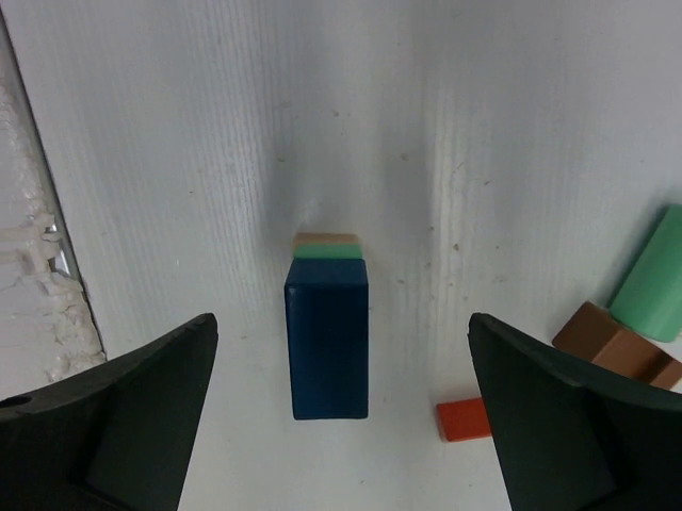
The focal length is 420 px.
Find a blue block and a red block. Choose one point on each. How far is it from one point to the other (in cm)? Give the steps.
Blue block: pixel (328, 339), depth ≈ 15.2 cm
Red block: pixel (464, 418), depth ≈ 22.4 cm
Offset across the image ≈ 8.9 cm
Depth offset = 22.4 - 15.2 = 7.2 cm
Total distance = √(offset across the image² + depth offset²) = √(8.9² + 7.2²) = 11.4 cm
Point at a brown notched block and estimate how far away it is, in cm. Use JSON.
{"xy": [613, 346], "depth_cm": 19.0}
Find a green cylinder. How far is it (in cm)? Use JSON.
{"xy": [652, 279], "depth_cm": 18.8}
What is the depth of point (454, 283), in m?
0.21
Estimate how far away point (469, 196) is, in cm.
19.7
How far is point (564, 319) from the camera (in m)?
0.22
